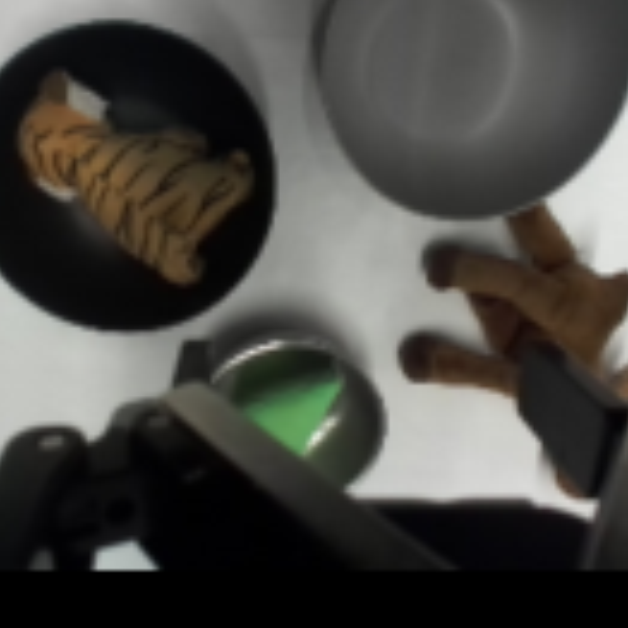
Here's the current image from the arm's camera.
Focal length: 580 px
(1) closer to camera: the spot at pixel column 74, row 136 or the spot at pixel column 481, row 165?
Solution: The spot at pixel column 74, row 136.
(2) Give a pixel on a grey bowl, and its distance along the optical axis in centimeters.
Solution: column 476, row 79, 37.9 centimetres
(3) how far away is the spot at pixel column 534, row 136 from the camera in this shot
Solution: Roughly 37.7 centimetres.
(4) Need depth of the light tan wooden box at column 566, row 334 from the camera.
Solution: This image doesn't seem to have a light tan wooden box in it.
